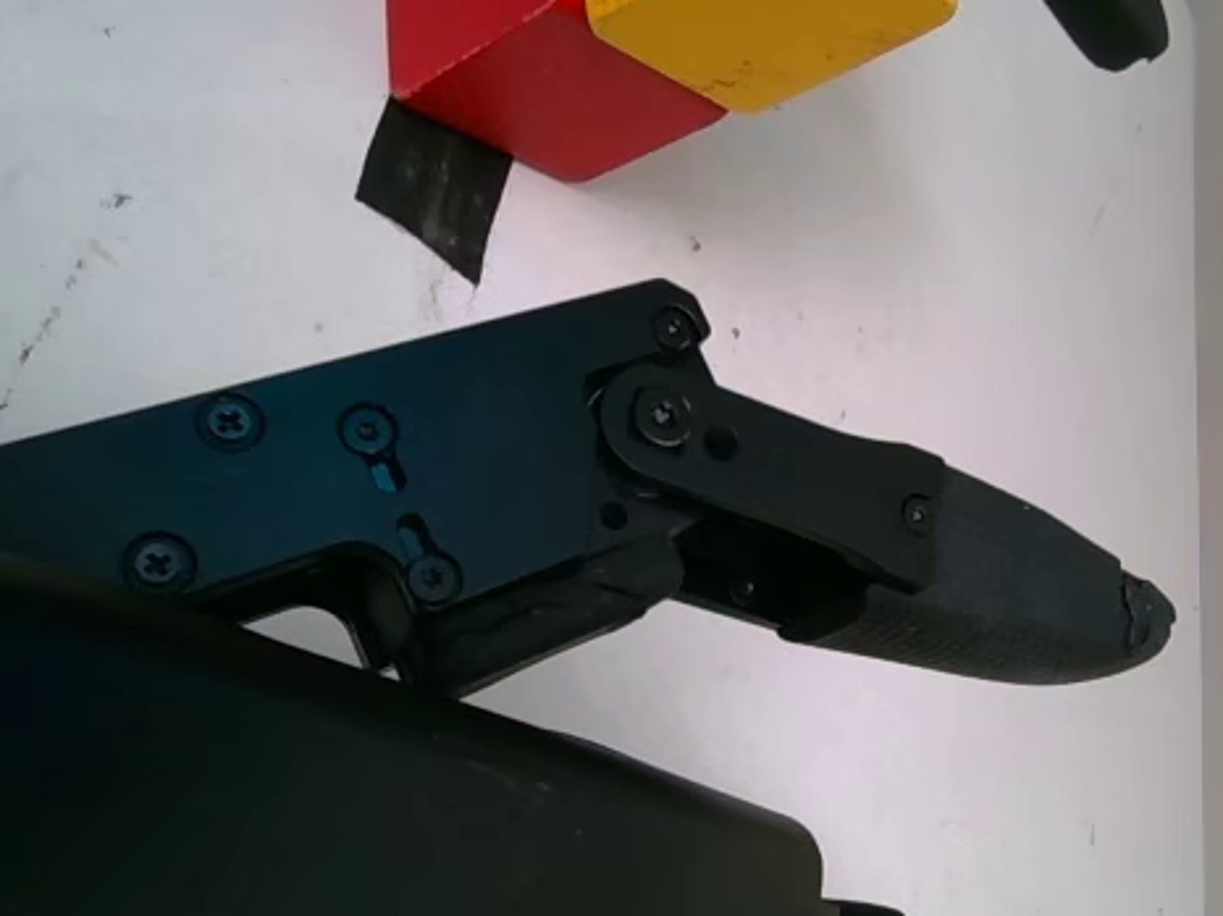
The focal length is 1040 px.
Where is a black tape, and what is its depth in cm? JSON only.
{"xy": [426, 185], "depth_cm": 20.0}
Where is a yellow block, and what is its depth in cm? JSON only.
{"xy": [765, 11], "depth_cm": 17.0}
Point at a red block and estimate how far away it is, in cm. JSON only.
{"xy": [486, 48], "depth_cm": 17.9}
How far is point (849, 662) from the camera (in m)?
0.311
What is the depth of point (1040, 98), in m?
0.526
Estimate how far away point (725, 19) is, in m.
0.171
